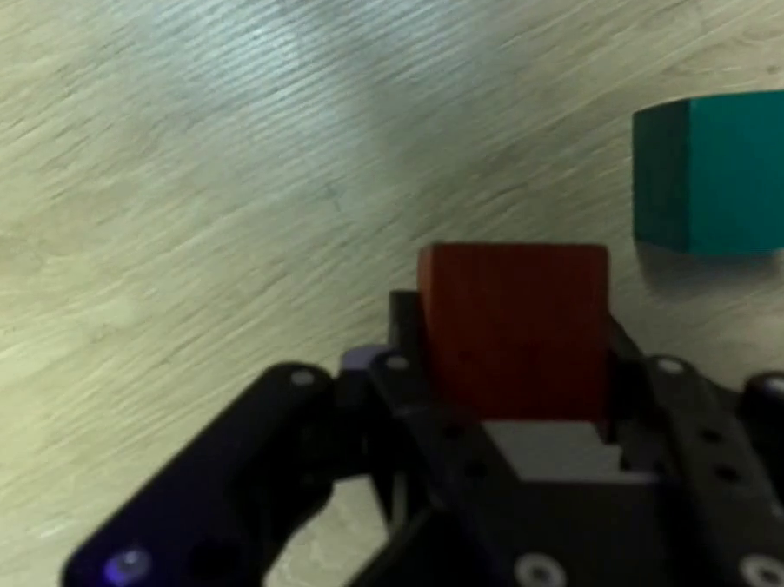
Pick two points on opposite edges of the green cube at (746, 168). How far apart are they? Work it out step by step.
Physical size ≈ 4.9 cm
Edges: (741, 94), (753, 251)
Size in pixels = √((753 - 741)² + (251 - 94)²) = 157 px
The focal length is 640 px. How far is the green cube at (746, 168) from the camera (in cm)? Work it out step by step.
Distance from the camera = focal length · physical size / size in pixels = 640 · 4.9 / 157 = 20.0 cm
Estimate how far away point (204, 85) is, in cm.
24.8
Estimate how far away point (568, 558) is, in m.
0.076
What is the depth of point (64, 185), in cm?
25.7
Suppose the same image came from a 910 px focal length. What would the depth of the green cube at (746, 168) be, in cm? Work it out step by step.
Distance from the camera = focal length · physical size / size in pixels = 910 · 4.9 / 157 = 28.4 cm
